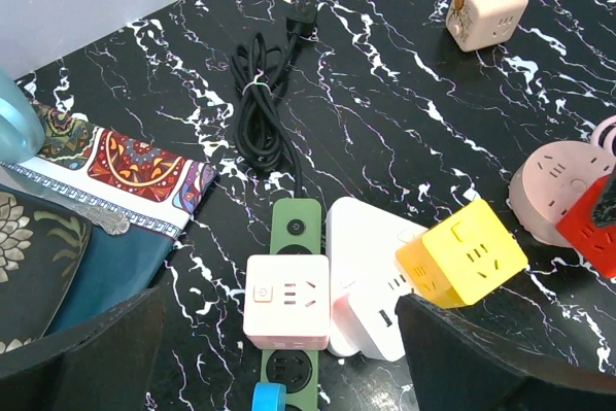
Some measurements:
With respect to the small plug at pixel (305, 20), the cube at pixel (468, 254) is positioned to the right in the frame.
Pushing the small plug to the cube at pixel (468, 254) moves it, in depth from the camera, closer
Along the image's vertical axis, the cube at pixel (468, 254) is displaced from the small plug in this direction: down.
